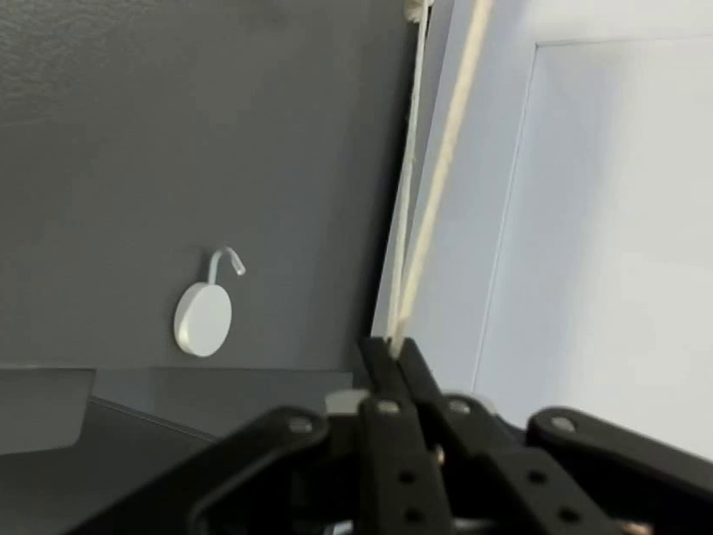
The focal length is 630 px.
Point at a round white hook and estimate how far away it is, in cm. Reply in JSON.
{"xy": [203, 319], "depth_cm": 28.8}
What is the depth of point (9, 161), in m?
0.199
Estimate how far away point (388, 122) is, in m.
0.430
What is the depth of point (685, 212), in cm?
33.6
